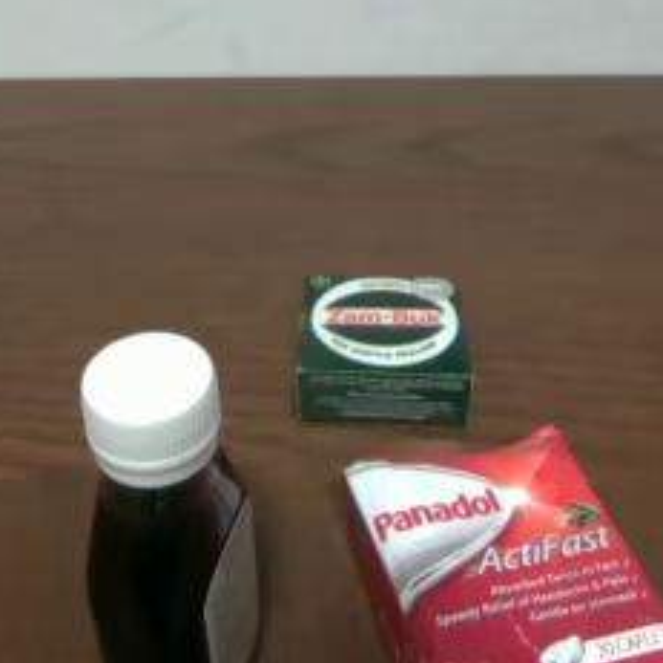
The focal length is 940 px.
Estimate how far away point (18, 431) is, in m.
0.345
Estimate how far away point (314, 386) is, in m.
0.340
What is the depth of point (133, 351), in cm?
21.0
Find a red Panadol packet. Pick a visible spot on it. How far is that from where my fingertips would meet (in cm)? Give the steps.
Where the fingertips would meet: at (299, 550), depth ≈ 9.5 cm
Red Panadol packet: at (541, 647), depth ≈ 22.8 cm
Ahead = object depth - fingertip depth = 22.8 - 9.5 = 13.3 cm
Right of the fingertips ≈ 5.8 cm
Down from the fingertips ≈ 7.1 cm
Straight-line distance = √(ahead² + right² + down²) = √(13.3² + 5.8² + 7.1²) = 16.2 cm
